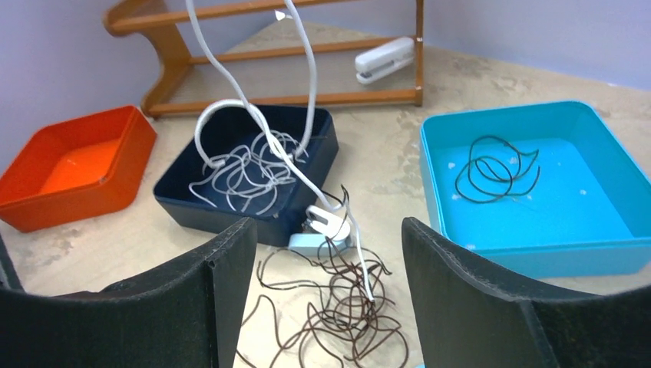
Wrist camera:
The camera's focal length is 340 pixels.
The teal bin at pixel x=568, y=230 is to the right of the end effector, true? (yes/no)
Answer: yes
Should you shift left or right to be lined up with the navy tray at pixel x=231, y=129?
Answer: Looks like left.
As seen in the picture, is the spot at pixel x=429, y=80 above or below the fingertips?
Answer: In the picture, the spot at pixel x=429, y=80 is above the fingertips.
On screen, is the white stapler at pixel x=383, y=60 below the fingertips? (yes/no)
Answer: No.
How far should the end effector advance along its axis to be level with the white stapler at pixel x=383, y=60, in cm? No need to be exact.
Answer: Roughly 39 cm ahead of the tips.
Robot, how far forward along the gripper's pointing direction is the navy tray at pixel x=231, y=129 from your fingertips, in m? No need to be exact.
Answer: Still 0.32 m.
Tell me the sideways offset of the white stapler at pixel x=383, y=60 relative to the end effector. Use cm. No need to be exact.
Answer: Close to 8 cm to the right.
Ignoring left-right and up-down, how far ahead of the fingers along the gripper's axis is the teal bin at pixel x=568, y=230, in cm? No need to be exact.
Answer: The teal bin at pixel x=568, y=230 is 9 cm ahead.
